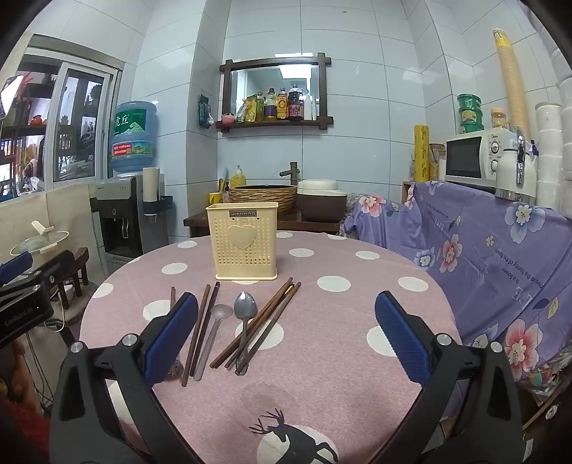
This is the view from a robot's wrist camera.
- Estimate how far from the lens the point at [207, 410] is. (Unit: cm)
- 15.4 centimeters
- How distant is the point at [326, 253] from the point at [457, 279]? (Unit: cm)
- 51.4 centimeters
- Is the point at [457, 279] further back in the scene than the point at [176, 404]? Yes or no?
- yes
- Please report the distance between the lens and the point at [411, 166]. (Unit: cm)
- 128.1 centimeters
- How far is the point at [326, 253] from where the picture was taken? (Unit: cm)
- 60.1 centimeters
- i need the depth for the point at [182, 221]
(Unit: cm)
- 115.3 centimeters
